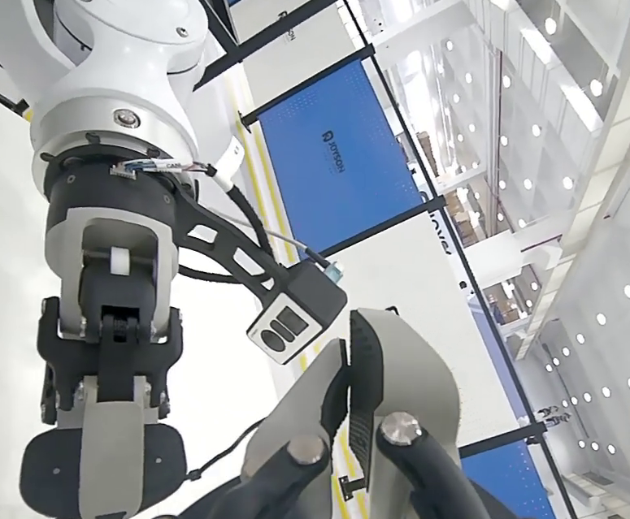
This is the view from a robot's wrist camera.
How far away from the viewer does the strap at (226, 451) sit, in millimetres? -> around 490 millimetres
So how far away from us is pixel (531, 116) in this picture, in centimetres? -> around 382.0 centimetres
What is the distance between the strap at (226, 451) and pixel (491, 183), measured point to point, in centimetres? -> around 467.5 centimetres
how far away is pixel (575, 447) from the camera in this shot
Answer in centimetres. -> around 457.2 centimetres
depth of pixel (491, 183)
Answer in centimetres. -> around 449.2 centimetres
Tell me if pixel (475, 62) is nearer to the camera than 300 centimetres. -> no
